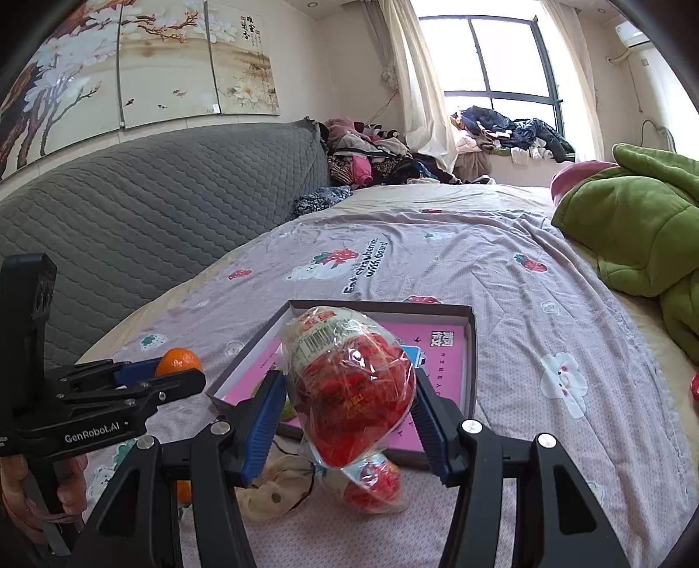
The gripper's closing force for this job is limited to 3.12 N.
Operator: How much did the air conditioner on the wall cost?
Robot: The photo can't show what it cost, so I can't tell.
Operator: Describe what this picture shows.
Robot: A black and blue robotic gripper holds a clear-wrapped package with red contents above a bed, where a shallow box and other items lie, with piles of clothes and a window in the background.
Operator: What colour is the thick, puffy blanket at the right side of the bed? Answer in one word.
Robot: Green
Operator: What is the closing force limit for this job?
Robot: The closing force limit is 3.12 N.
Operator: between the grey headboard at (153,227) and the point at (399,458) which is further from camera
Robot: the grey headboard at (153,227)
